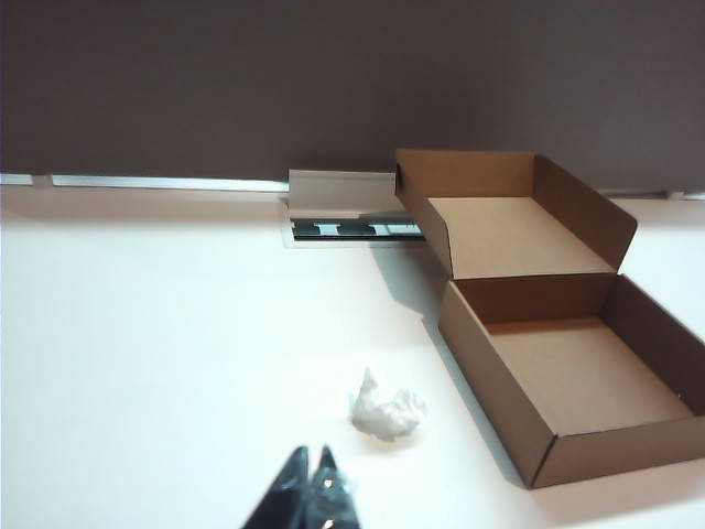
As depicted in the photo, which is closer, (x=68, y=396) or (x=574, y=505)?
(x=574, y=505)

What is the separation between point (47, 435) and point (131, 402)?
2.29 inches

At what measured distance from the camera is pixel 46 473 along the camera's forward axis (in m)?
0.337

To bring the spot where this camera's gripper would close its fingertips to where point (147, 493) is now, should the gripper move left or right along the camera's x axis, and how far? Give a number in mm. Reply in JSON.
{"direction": "left", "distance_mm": 134}

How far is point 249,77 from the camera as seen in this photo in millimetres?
622

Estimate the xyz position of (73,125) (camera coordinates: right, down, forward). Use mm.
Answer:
(-356, -173, 619)

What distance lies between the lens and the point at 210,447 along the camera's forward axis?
36.8cm

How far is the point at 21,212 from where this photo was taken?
60.1 centimetres

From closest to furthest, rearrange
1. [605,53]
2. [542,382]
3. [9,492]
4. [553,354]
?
[9,492]
[542,382]
[553,354]
[605,53]

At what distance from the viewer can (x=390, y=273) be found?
58.8 cm

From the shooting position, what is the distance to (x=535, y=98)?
0.709 metres

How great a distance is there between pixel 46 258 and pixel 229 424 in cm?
30.3

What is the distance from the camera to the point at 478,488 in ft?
1.207

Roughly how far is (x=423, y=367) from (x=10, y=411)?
1.090 feet

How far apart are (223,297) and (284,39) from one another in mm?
320

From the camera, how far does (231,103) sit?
636mm

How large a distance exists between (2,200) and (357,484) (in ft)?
1.855

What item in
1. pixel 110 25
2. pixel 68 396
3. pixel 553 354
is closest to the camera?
pixel 68 396

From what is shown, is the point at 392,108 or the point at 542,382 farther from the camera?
the point at 392,108

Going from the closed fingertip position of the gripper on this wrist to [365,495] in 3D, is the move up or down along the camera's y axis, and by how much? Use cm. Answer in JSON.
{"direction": "down", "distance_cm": 12.3}

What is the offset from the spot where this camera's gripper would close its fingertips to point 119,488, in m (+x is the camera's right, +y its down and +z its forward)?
(-0.152, 0.111, 0.240)

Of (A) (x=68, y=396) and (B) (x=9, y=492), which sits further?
(A) (x=68, y=396)

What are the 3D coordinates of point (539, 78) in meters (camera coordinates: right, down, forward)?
(0.244, -0.257, 0.692)

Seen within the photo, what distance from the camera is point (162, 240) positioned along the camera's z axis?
0.588m

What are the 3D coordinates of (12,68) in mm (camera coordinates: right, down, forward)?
(-398, -225, 569)

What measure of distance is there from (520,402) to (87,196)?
58.1 cm

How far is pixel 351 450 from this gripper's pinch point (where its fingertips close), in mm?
304
